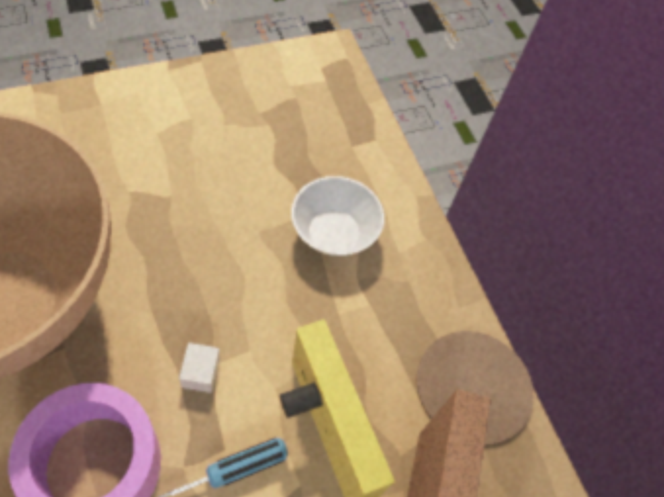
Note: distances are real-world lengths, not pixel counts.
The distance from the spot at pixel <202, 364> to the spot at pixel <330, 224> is 8 inches.
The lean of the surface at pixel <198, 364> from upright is 90°.
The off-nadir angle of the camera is 31°.
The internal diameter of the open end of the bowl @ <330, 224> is 3 inches.
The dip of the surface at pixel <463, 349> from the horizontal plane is 0°.
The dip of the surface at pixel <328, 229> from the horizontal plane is 0°.
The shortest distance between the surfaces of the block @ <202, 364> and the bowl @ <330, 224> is 5 inches.
